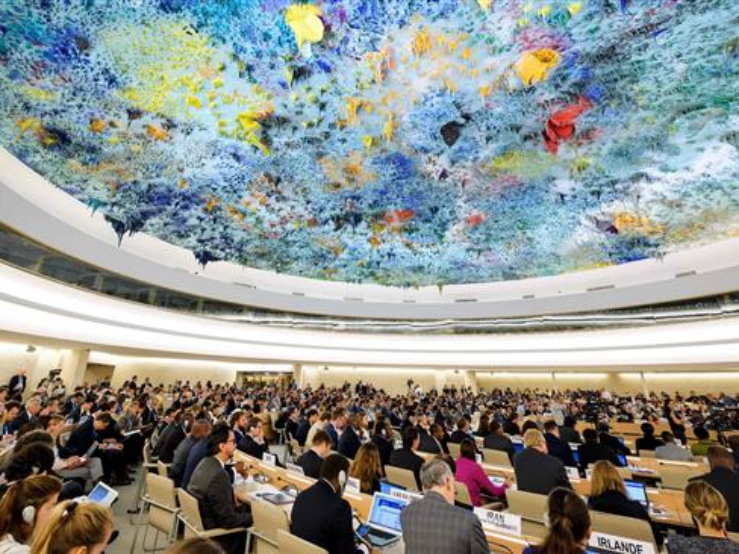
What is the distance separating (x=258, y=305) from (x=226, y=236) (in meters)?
4.67

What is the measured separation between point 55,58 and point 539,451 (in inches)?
296

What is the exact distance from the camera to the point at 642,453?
7512mm

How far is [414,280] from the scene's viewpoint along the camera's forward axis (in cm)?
1354

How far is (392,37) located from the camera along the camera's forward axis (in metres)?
4.64

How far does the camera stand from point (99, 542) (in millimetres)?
1740

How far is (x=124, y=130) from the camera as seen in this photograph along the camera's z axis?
5811mm

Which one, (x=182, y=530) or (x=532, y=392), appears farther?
(x=532, y=392)

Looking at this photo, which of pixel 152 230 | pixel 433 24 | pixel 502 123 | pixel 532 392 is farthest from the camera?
pixel 532 392

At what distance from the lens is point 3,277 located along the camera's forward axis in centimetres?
828

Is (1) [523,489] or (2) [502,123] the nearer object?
(1) [523,489]

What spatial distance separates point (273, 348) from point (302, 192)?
38.9 ft

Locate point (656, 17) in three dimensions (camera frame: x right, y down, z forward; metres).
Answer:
(3.09, -2.81, 4.42)

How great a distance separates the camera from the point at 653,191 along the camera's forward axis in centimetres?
779

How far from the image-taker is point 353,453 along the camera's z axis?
647cm

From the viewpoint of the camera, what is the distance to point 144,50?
4.61 metres

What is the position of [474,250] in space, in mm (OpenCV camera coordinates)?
(2786, -708, 10695)

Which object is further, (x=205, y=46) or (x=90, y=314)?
(x=90, y=314)

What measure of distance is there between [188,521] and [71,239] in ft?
24.2

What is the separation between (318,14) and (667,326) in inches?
595

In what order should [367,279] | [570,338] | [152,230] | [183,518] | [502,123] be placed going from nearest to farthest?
[183,518], [502,123], [152,230], [367,279], [570,338]

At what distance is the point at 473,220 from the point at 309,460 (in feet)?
20.2

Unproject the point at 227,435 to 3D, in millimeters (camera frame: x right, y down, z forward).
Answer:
(-1563, 1733, 4193)
